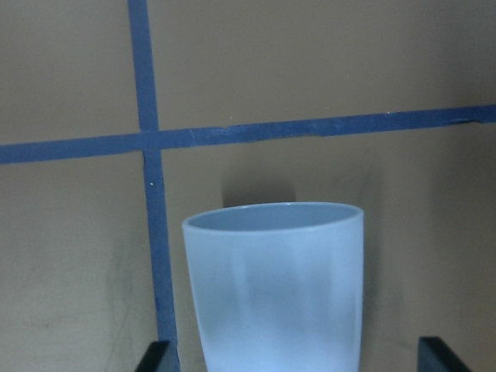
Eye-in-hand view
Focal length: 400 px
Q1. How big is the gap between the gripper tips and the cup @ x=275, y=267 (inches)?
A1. roughly 1.6 inches

